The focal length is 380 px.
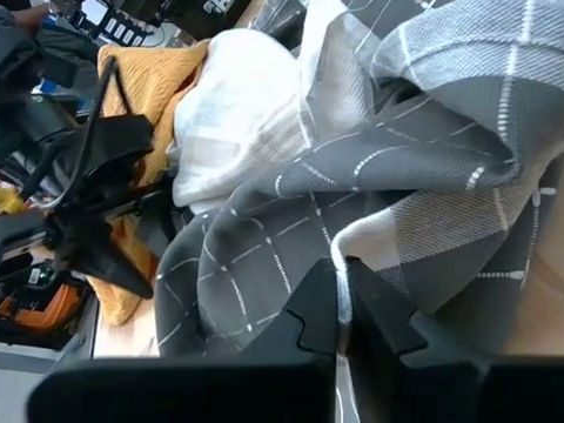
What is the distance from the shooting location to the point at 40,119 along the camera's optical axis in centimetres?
33.2

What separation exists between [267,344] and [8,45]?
1.217 ft

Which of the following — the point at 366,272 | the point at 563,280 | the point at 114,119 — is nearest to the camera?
the point at 366,272

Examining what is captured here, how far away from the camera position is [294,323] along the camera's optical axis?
0.066 metres

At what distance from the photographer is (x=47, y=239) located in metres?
0.293

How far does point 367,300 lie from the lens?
74 millimetres

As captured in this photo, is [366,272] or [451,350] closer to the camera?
[451,350]

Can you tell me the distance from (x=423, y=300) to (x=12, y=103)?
36.6cm

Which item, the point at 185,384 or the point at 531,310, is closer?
the point at 185,384

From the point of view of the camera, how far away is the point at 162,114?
13.63 inches

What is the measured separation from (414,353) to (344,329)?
3.0 centimetres

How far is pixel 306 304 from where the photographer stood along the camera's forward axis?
0.073 m

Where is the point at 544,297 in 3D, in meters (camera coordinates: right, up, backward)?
(0.098, -0.032, -0.135)

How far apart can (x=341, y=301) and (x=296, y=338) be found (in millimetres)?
24

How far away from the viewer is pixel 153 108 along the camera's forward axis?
346 mm

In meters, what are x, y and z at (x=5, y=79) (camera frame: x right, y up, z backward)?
(-0.224, 0.107, -0.319)

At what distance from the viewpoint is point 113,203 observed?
1.053 ft

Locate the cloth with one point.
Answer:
(423,154)

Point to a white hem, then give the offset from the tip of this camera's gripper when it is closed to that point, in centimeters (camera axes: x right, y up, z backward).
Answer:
(342, 276), offset (-0.3, 0.3, 2.1)
